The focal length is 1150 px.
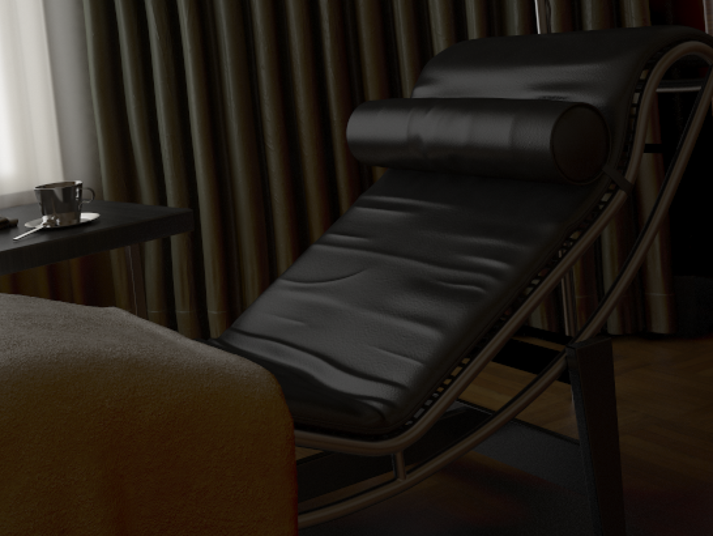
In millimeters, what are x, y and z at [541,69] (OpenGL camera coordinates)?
(322, 344, -2020)

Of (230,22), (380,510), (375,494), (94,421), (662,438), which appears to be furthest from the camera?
(230,22)

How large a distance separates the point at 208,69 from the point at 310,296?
1.22 m

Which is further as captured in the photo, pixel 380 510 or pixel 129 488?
pixel 380 510

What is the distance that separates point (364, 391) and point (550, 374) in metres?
0.29

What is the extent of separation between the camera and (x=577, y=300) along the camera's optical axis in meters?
2.99

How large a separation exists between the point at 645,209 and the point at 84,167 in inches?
60.2

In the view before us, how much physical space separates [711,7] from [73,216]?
54.0 inches

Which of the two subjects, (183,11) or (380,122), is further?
(183,11)

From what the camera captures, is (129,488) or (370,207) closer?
(129,488)

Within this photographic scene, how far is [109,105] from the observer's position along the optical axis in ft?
10.4

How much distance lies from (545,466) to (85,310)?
0.79 metres

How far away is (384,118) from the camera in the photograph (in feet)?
7.01

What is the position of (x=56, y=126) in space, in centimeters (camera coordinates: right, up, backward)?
(-84, 39, -317)

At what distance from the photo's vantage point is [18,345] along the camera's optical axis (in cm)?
141

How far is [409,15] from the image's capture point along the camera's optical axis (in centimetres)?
300

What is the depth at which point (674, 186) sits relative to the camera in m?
1.93

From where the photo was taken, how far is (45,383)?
1.35 meters

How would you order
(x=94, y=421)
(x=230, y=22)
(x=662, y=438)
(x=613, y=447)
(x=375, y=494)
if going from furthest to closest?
(x=230, y=22)
(x=662, y=438)
(x=613, y=447)
(x=375, y=494)
(x=94, y=421)

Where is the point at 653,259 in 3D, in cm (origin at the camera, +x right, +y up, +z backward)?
(72, 3, -294)

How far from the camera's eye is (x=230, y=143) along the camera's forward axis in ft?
10.1

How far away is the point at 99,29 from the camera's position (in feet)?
10.2

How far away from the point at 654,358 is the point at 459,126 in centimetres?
112
